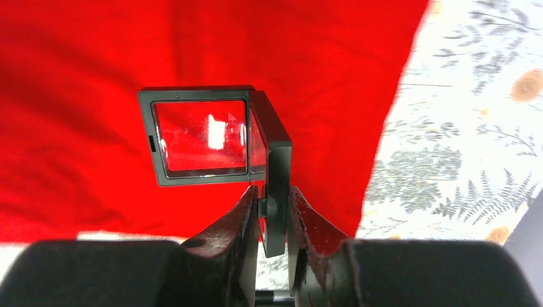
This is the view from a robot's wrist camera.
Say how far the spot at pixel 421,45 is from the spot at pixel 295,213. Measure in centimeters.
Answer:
Approximately 26.7 cm
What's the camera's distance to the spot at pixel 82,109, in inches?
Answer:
Approximately 10.6 in
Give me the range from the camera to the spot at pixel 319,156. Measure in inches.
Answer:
Approximately 12.7 in
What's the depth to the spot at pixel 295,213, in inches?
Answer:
Approximately 4.0 in
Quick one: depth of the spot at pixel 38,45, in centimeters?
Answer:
Approximately 24.0 cm
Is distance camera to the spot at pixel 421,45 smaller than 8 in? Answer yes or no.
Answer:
No
